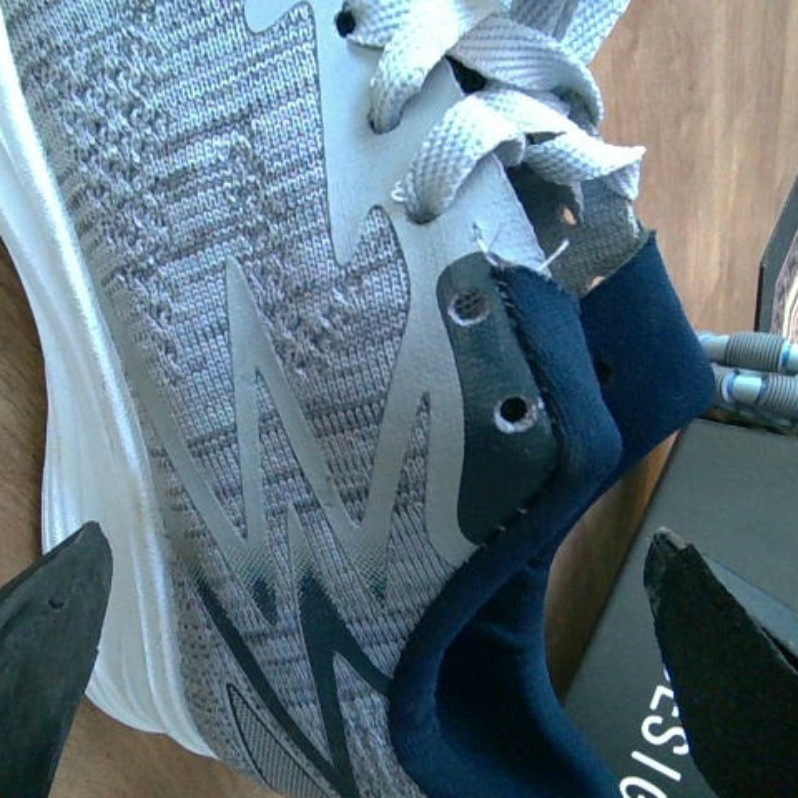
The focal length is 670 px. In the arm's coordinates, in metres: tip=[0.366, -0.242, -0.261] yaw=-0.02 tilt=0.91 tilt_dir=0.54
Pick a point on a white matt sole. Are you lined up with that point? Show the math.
White matt sole: at (67, 368)
Where the gripper would land if it went straight down: (371, 547)
Gap right in the picture: about -0.015 m
Gap up in the picture: about 0.025 m
Picture right, in the arm's axes = (cos(yaw), sin(yaw)) = (cos(-0.02), sin(-0.02)) = (1.000, -0.020)
Picture up, in the arm's axes = (-sin(yaw), cos(yaw)) = (0.020, 1.000)
Move = gap right * picture right + gap up * picture up = -0.015 * (1.000, -0.020) + 0.025 * (0.020, 1.000) = (-0.014, 0.025) m
Goal = tip + move = (0.366, -0.242) + (-0.014, 0.025) = (0.352, -0.217) m
Length of the move = sqrt((-0.014)^2 + 0.025^2) = 0.029 m
Lined up (within 0.02 m)? 0.029 >= 0.02, so no
